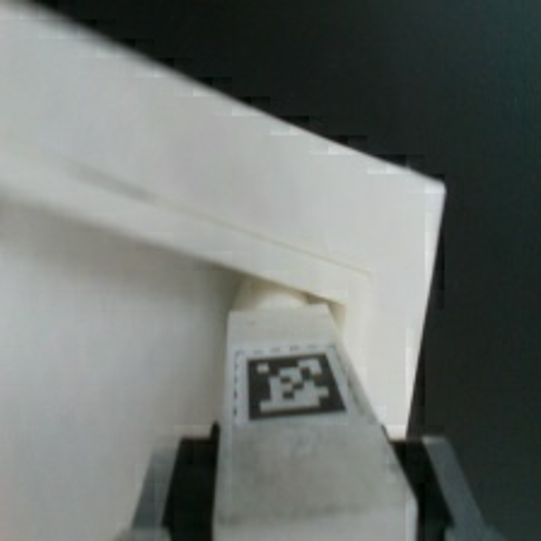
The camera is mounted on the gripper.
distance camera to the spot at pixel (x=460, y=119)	14.9 cm.
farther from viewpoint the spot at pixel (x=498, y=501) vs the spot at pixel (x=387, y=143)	The spot at pixel (x=498, y=501).
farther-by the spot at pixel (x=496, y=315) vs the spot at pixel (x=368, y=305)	3.7 cm.
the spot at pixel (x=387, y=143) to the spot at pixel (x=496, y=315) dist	6.4 cm.
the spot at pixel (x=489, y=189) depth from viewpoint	15.3 cm.
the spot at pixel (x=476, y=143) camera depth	15.1 cm.
